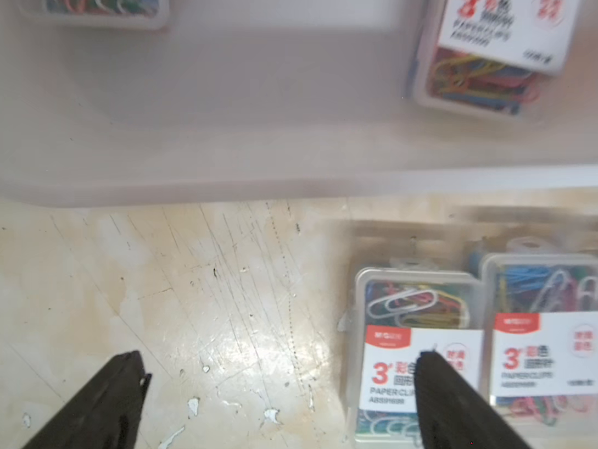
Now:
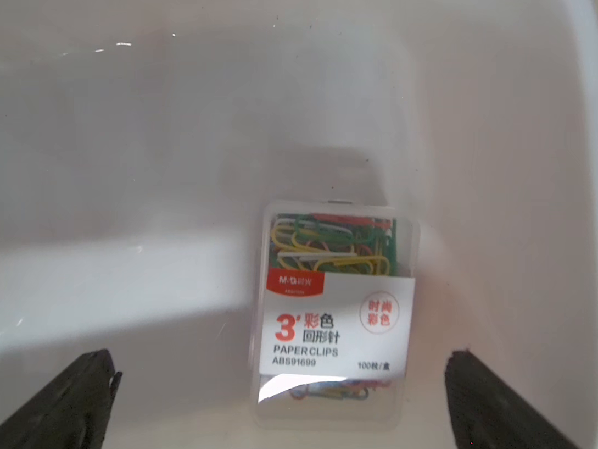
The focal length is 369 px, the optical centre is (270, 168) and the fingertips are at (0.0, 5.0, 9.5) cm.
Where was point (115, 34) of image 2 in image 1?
out of view
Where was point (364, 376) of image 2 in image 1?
[527, 65]
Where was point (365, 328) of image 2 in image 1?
[535, 19]
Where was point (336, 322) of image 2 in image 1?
[511, 8]
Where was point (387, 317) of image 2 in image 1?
[554, 14]
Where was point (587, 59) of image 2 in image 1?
out of view
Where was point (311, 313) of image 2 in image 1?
out of view
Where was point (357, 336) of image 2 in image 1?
[527, 25]
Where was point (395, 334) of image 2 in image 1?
[559, 31]
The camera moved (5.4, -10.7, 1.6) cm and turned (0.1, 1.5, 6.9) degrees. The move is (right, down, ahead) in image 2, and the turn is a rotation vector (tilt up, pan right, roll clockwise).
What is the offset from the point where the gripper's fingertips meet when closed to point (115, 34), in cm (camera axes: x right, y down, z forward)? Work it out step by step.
Match in image 1: out of view, so can't triangulate
Depth ≈ 11.9 cm
Right of the camera ≈ -5.0 cm
Down from the camera ≈ -4.1 cm
From the fingertips = (right, down, depth) - fingertips = (-5.0, -4.1, 11.9) - (0.0, 5.0, 9.5) = (-5.0, -9.1, 2.4) cm
Between the fingers? no
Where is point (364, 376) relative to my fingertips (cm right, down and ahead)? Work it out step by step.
Match in image 1: (527, 65)
Lens distortion: small
Corrected for the turn = (527, 65) rotated by (-0.1, -1.5, -6.9) degrees = (499, 38)
Parallax in y = 38 - 376 = -338 px
Pixels from centre = 38 - 168 = -130 px
Depth = (focal length × move down - pixels from centre × move ahead) / parallax = (369 × (-10.7) - (-130) × 1.6) / (-338) = (-3948.3 - (-208)) / (-338) = -3740.3 / (-338) = 11.1 cm
Right of the camera ≈ 2.8 cm
Down from the camera ≈ 5.9 cm
From the fingertips = (right, down, depth) - fingertips = (2.8, 5.9, 11.1) - (0.0, 5.0, 9.5) = (2.8, 0.9, 1.6) cm
Between the fingers? maybe
